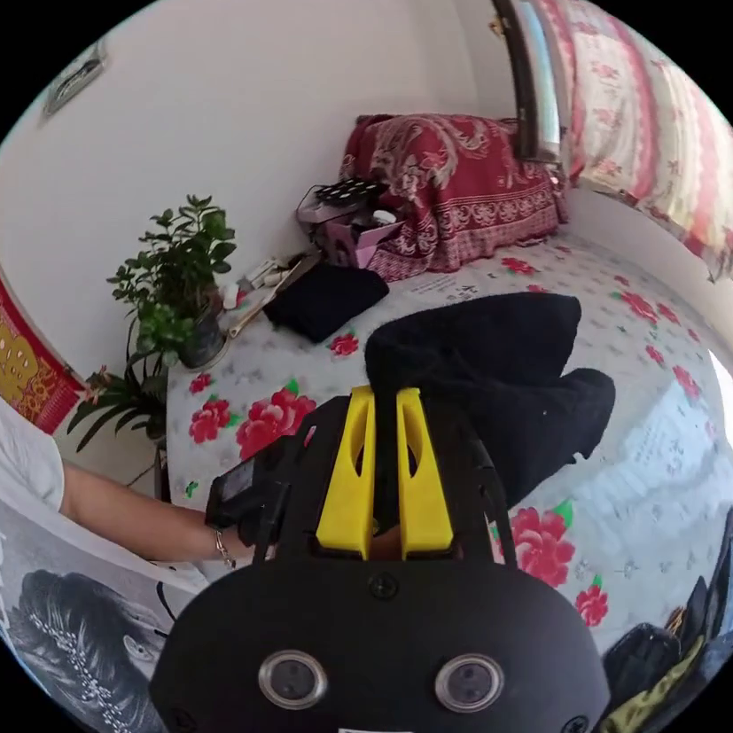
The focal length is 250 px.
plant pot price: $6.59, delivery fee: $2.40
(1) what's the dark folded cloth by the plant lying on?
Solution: a table with a floral cover
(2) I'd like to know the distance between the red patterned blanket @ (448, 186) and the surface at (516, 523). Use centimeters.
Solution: 96.9 cm.
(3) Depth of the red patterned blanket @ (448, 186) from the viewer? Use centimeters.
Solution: 71.8 cm.
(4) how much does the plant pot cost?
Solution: the plant pot costs $6.59.
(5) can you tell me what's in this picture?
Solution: a black gripper with yellow jaws is at a piece of black fabric on a flowery covered surface, with a potted plant, a folded dark cloth and a draped red cloth near the wall.
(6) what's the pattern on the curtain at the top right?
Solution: it has pink and pale stripes with a floral print.
